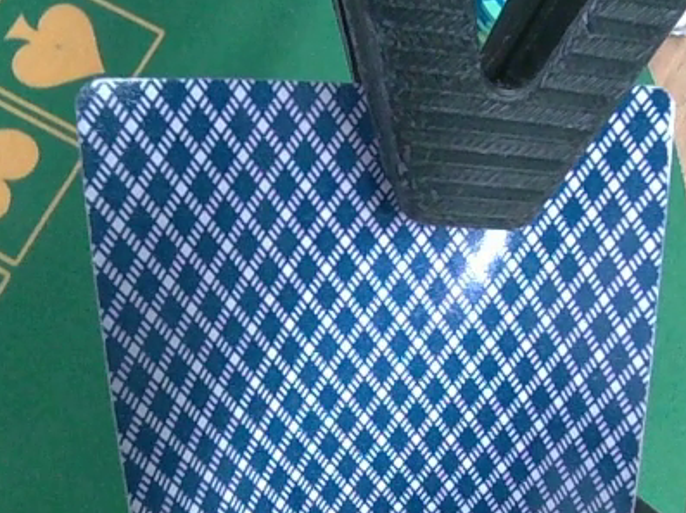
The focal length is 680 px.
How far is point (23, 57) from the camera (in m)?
0.217
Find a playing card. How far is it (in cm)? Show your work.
Position in the image: (381, 410)
Opposite edges: (111, 383), (644, 394)
Size in the image = sqrt((644 - 111)**2 + (394 - 383)**2) = 533 px
Real size ~ 5.8 cm
Distance = focal length * real size / size in the image = 680 * 5.8 / 533 = 7.4 cm
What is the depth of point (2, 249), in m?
0.207
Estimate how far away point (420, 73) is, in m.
0.061
